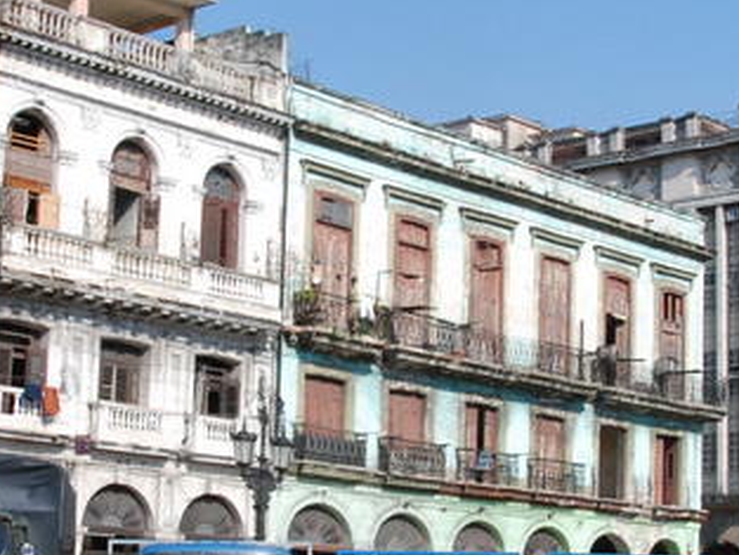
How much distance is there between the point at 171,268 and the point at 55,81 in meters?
4.56

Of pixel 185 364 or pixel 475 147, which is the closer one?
pixel 185 364

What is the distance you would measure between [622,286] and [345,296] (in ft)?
37.6

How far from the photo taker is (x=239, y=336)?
1508 inches

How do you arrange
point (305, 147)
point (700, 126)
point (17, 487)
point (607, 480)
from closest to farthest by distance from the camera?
point (17, 487), point (305, 147), point (607, 480), point (700, 126)

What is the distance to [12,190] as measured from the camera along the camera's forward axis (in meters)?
35.1

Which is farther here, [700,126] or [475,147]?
[700,126]

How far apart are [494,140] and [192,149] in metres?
27.6

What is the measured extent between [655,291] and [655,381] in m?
2.78

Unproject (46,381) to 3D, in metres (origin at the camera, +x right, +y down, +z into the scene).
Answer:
(-6.55, 2.10, 34.63)

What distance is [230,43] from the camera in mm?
42418

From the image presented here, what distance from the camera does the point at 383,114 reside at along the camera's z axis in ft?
140

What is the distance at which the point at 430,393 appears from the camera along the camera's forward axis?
42.7 m

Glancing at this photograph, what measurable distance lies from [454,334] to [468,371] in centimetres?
102

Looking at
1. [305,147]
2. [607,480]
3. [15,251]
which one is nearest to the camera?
[15,251]

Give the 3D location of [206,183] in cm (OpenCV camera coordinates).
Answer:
(-364, -210, 3862)

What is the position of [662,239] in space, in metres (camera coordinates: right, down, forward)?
(8.59, -1.09, 50.71)

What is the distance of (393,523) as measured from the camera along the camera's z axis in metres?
41.5

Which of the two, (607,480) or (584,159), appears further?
(584,159)

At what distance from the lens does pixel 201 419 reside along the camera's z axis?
37.1 meters

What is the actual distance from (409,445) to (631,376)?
9.53 meters

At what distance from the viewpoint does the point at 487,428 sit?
146ft

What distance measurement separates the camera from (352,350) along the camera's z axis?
40518 mm
